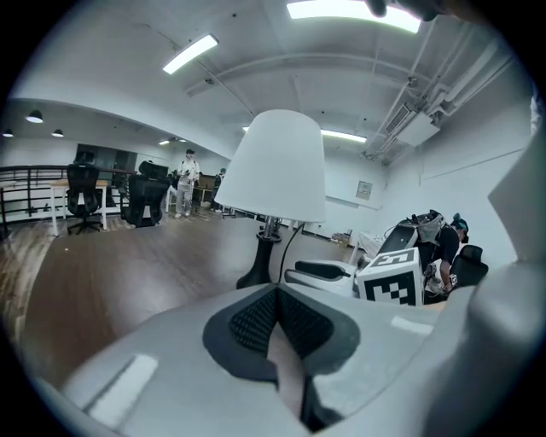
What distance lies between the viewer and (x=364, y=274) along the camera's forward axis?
0.372 ft

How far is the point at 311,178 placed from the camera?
0.18 m

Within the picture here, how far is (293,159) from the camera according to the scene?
16.6 centimetres

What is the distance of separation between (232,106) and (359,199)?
455.5 centimetres

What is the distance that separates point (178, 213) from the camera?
2.88 m

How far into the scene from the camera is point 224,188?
0.18 m

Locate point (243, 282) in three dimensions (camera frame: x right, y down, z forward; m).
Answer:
(-0.072, 0.143, 0.275)

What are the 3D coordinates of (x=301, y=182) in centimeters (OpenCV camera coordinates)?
(3.6, -5.1, 16.9)

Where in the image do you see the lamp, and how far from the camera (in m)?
(274, 166), 0.162 m

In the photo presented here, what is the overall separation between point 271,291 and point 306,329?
0.04m

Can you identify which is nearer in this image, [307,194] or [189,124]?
[307,194]

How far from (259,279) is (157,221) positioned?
1.82 m

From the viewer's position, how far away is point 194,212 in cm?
342.7

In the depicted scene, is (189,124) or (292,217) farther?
(189,124)

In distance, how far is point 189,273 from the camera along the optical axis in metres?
0.27

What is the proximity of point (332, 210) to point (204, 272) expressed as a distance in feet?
13.50

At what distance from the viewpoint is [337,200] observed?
3774 mm

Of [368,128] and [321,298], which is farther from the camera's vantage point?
[368,128]
